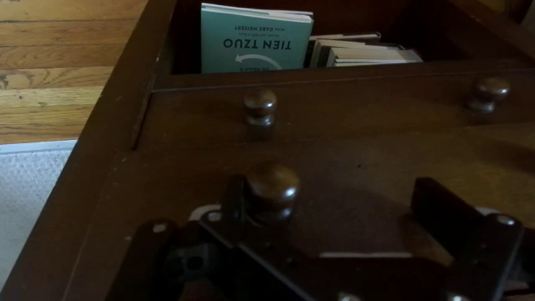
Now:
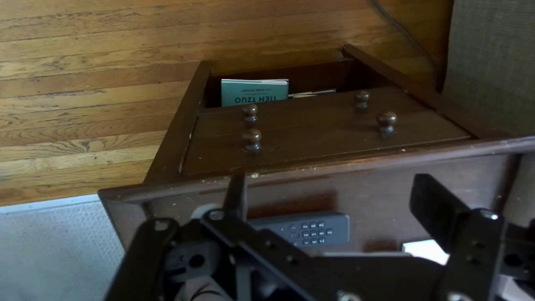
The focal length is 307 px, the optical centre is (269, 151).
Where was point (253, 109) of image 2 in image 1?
[268, 104]
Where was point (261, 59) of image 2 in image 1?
out of view
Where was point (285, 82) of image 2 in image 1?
[307, 17]
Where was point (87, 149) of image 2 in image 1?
[5, 85]
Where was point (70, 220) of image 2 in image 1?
[2, 171]
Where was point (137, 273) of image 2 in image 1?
on the gripper
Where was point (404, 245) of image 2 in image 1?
out of view
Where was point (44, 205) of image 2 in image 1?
out of view
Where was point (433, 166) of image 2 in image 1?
out of view
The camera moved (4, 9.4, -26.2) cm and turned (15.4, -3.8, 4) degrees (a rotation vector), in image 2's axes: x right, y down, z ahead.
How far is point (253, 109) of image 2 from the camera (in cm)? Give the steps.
In image 1: (268, 104)
Lens distortion: small
With the camera's turn undone = (268, 104) rotated by (-15.4, 3.8, -4) degrees = (288, 186)
Disparity in y = 186 - 109 = 77 px
Pixels from centre = 186 - 151 = 35 px
Depth = (focal length * move down - pixels from centre * move ahead) / disparity = (307 * 9.4 - 35 * (-26.2)) / 77 = (2885.8 - (-917)) / 77 = 3802.8 / 77 = 49.4 cm
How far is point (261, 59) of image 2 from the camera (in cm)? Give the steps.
In image 1: out of view, so can't triangulate
Depth: about 93.4 cm
